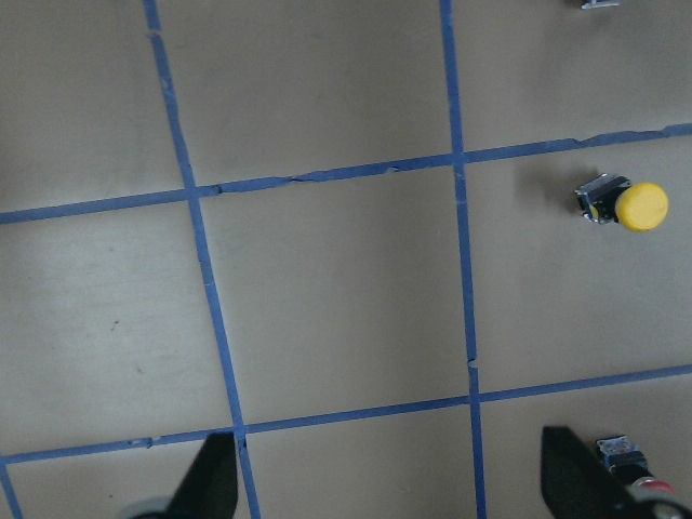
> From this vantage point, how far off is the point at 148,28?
approximately 16.1 inches
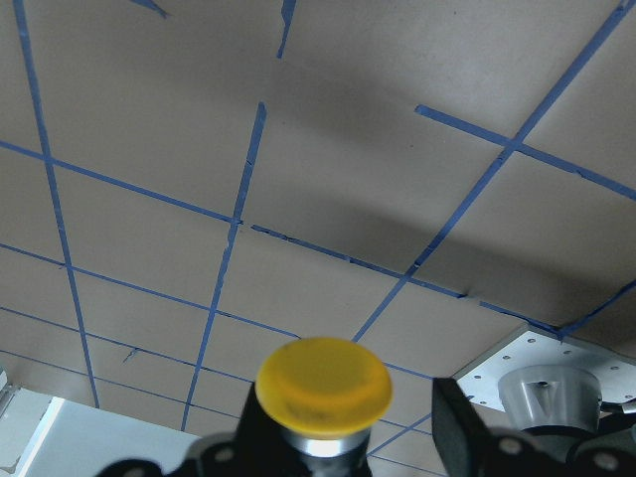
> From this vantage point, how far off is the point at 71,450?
approximately 64.3 inches
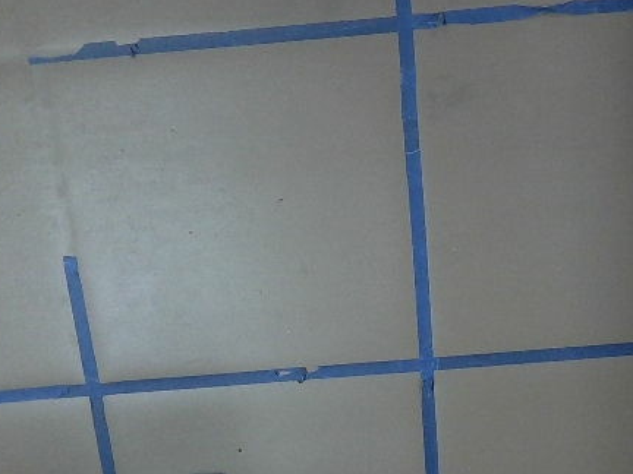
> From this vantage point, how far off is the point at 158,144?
approximately 18.7 inches
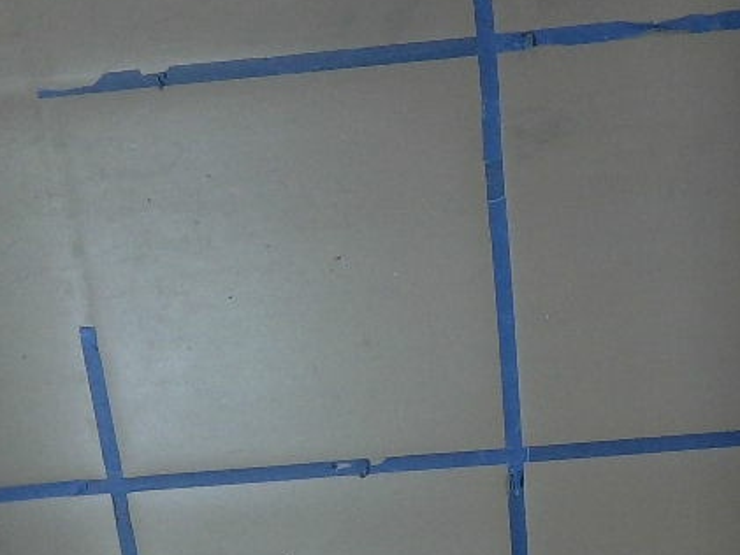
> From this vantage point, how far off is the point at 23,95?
approximately 18.7 inches
